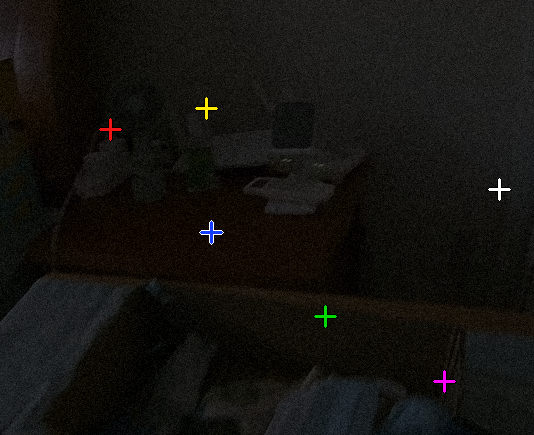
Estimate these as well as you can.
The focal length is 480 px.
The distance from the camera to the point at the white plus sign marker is 84.0 cm.
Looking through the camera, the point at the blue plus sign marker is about 66.5 cm away.
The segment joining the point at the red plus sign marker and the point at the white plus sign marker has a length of 72.8 cm.
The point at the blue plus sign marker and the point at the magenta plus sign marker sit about 43.8 cm from each other.
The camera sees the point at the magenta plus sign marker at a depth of 28.1 cm.
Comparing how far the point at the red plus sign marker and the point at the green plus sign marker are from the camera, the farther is the point at the red plus sign marker.
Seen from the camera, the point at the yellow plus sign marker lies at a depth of 94.2 cm.
